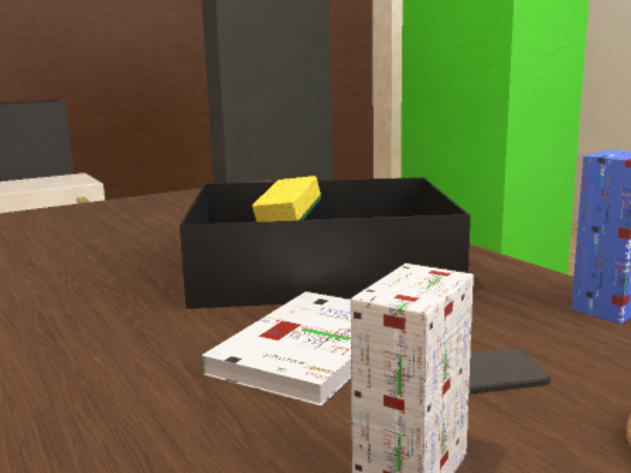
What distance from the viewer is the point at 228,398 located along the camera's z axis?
0.666 metres

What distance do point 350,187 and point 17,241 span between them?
0.653 metres

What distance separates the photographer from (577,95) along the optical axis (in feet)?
7.891

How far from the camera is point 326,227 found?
88.8 centimetres

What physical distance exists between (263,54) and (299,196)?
5.173 ft

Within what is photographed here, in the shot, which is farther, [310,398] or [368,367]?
[310,398]

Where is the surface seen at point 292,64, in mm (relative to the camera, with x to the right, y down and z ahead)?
(-90, -670, 2512)

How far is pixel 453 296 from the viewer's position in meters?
0.480

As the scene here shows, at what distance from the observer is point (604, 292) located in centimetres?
82.0

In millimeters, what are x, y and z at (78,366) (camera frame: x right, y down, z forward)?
(-268, 147, 749)

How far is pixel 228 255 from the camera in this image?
0.891 meters

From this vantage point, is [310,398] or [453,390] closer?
[453,390]

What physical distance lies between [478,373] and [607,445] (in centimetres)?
15.2

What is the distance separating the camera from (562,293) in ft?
3.026

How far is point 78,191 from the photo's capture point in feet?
7.588

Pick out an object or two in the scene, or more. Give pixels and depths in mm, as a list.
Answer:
- box (409, 385): 459 mm
- sponge (287, 200): 990 mm
- book (290, 350): 716 mm

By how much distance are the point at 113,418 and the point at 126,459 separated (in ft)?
0.246
